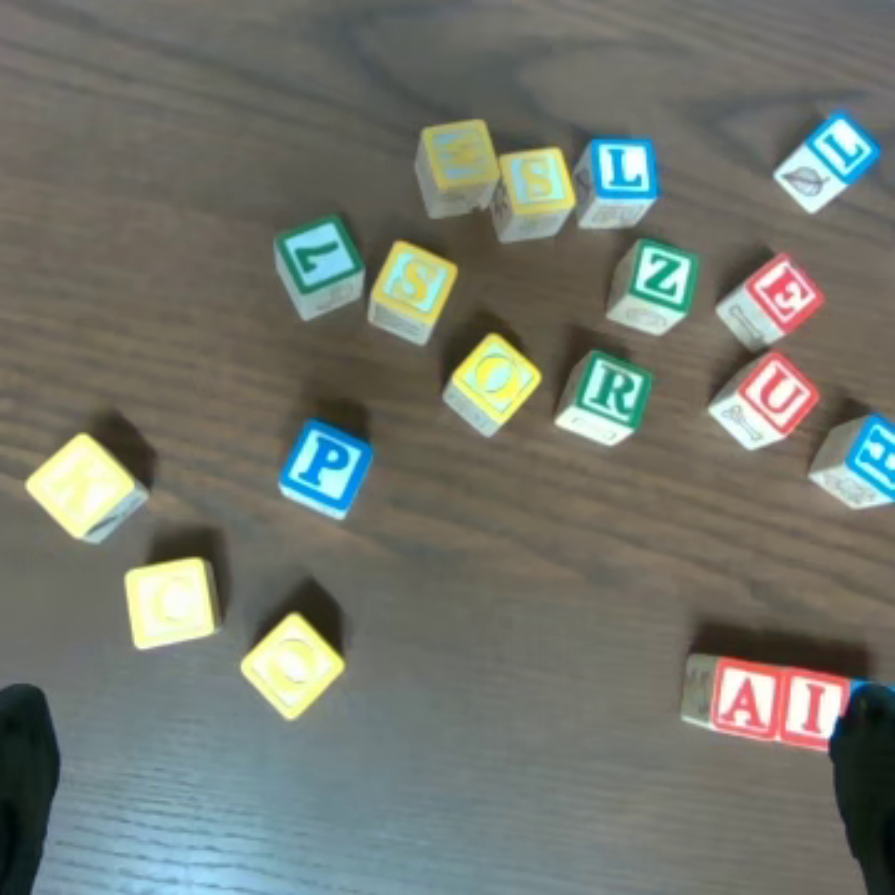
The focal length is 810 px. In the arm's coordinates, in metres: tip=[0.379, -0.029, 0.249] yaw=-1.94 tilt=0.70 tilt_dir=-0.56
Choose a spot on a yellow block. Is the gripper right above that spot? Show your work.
Yellow block: at (292, 667)
Going straight down, the gripper lands at: (341, 663)
Offset right in the picture ≈ -0.019 m
Offset up in the picture ≈ -0.002 m
Picture right, in the arm's axes = (cos(yaw), sin(yaw)) = (cos(-1.94), sin(-1.94)) = (-0.361, -0.933)
Picture up, in the arm's axes = (-sin(yaw), cos(yaw)) = (0.933, -0.361)
Move = offset right · picture right + offset up · picture up = -0.019 · (-0.361, -0.933) + (-0.002) · (0.933, -0.361) = (0.005, 0.018) m
Target = tip + move = (0.379, -0.029) + (0.005, 0.018) = (0.384, -0.011) m
Length of the move = √(0.005² + 0.018²) = 0.019 m
Lined up (within 0.02 m)? 0.019 < 0.02, so yes
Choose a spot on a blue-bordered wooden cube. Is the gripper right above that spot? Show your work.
Blue-bordered wooden cube: at (329, 461)
Going straight down, the gripper lands at: (341, 663)
Offset right in the picture ≈ -0.008 m
Offset up in the picture ≈ 0.078 m
Picture right, in the arm's axes = (cos(yaw), sin(yaw)) = (cos(-1.94), sin(-1.94)) = (-0.361, -0.933)
Picture up, in the arm's axes = (-sin(yaw), cos(yaw)) = (0.933, -0.361)
Move = offset right · picture right + offset up · picture up = -0.008 · (-0.361, -0.933) + 0.078 · (0.933, -0.361) = (0.076, -0.021) m
Target = tip + move = (0.379, -0.029) + (0.076, -0.021) = (0.455, -0.050) m
Length of the move = √(0.076² + (-0.021)²) = 0.079 m
Lined up (within 0.02 m)? 0.079 ≥ 0.02, so no
